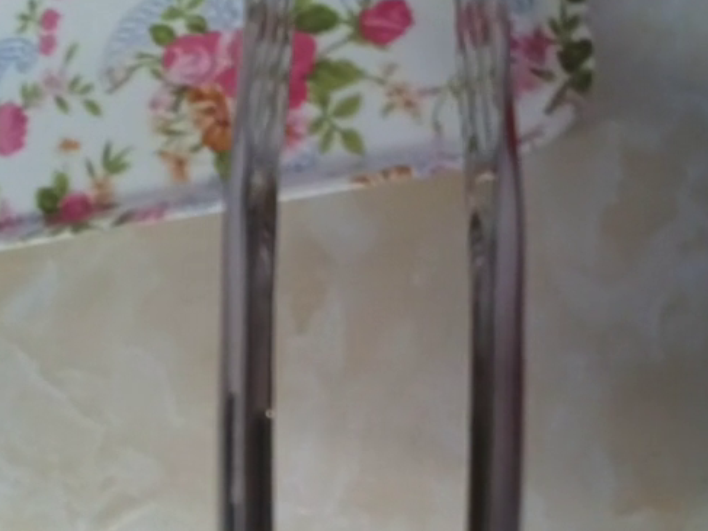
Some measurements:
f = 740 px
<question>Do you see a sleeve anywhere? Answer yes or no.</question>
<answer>no</answer>
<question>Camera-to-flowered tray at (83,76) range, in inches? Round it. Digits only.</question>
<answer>8</answer>
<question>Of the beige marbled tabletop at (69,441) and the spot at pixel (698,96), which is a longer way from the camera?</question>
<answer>beige marbled tabletop at (69,441)</answer>
